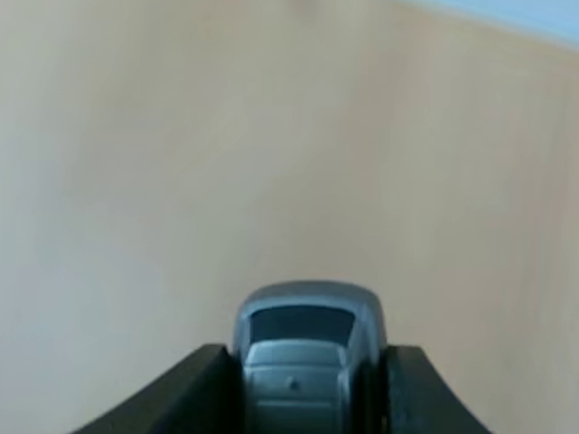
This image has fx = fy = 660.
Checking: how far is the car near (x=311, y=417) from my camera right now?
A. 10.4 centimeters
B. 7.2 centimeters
A
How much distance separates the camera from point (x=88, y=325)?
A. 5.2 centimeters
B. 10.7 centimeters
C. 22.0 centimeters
C
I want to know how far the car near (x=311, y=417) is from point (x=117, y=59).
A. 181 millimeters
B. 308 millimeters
A
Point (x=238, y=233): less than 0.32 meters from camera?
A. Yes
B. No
A
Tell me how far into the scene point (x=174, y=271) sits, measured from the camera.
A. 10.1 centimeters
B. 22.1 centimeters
B
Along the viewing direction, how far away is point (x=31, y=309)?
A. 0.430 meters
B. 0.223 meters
B
